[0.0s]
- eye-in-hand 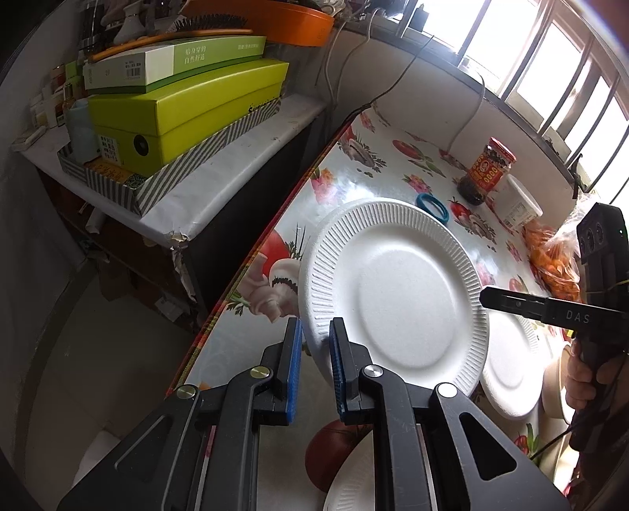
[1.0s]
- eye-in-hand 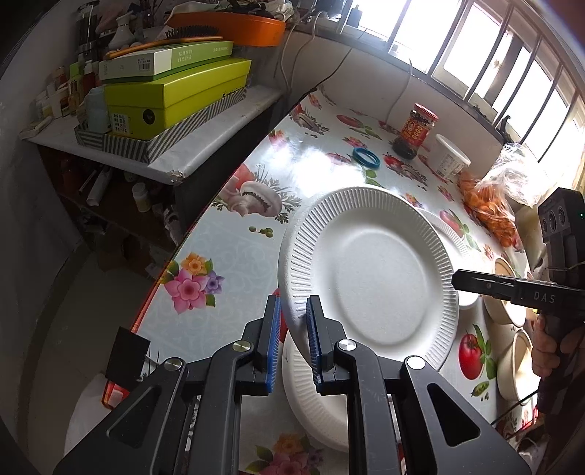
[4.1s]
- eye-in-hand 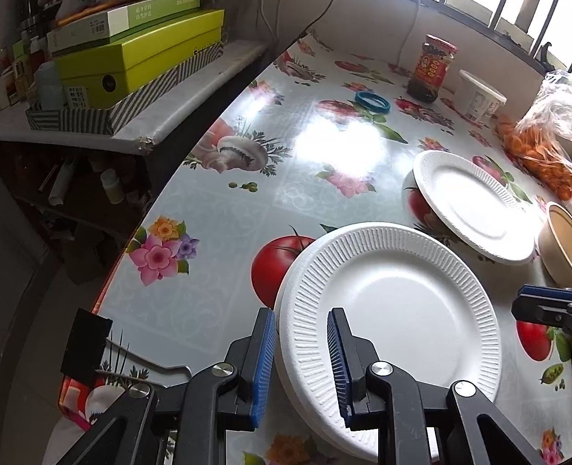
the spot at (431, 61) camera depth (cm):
38
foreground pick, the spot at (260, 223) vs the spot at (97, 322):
spot at (97, 322)
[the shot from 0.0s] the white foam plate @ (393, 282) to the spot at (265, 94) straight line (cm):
33
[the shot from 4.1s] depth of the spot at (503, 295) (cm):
20
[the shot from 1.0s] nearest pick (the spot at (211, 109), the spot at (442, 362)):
spot at (442, 362)
